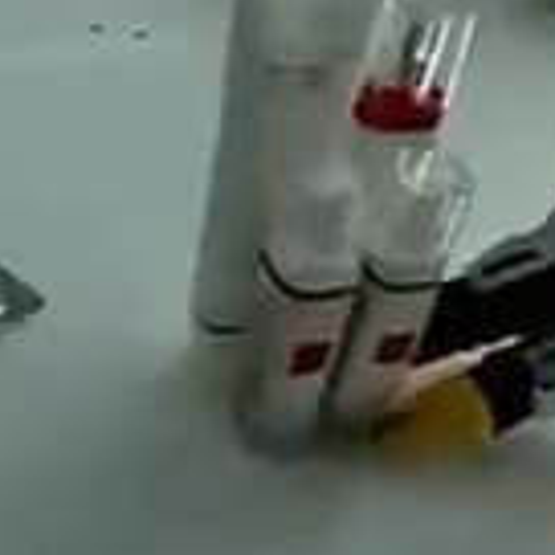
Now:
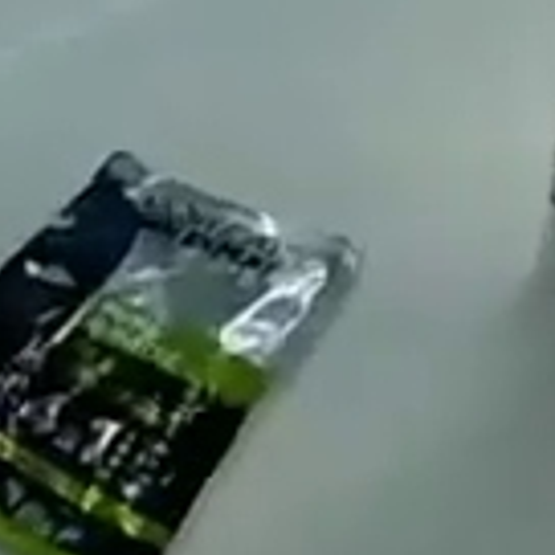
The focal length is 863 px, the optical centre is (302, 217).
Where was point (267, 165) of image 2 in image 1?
[20, 223]
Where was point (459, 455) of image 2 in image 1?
[26, 466]
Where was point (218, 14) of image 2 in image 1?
[53, 97]
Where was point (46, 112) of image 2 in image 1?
out of view
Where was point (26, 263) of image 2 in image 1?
out of view
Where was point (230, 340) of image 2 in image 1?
out of view
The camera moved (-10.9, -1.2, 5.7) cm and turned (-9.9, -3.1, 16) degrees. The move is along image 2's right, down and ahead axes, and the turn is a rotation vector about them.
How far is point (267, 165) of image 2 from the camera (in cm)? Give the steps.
In image 1: (20, 223)
Lens distortion: too large to triangulate
Depth by eye ~ 35.7 cm
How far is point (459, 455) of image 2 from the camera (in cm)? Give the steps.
In image 1: (26, 466)
Lens distortion: too large to triangulate
Depth by eye ~ 25.1 cm
